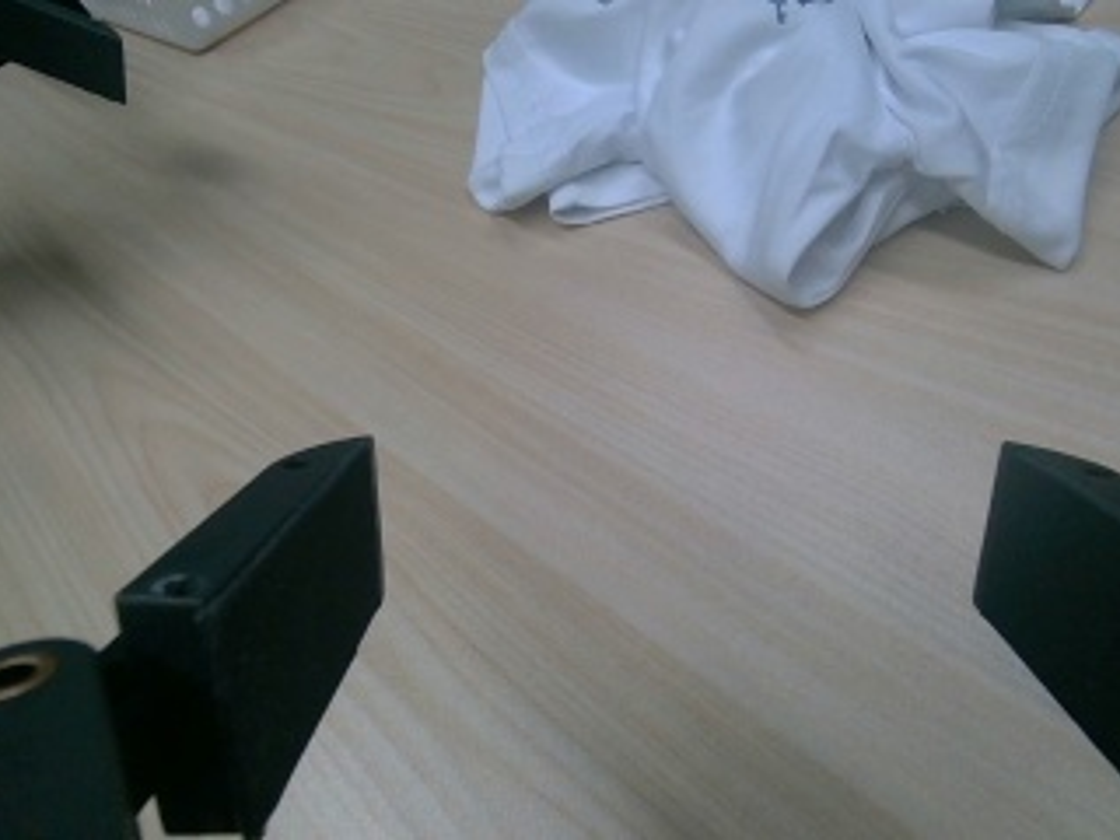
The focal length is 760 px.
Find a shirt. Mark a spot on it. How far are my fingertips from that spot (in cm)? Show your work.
Where the fingertips would meet: at (664, 464), depth ≈ 11.2 cm
Shirt: at (810, 120), depth ≈ 18.9 cm
Forward = object depth - fingertip depth = 18.9 - 11.2 = 7.7 cm
Right of the fingertips ≈ 4.2 cm
Down from the fingertips ≈ -8.1 cm
Total distance = √(forward² + right² + down²) = √(7.7² + 4.2² + (-8.1)²) = 11.9 cm
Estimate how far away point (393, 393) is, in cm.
20.9
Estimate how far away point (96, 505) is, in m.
0.21
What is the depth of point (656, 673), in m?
0.15
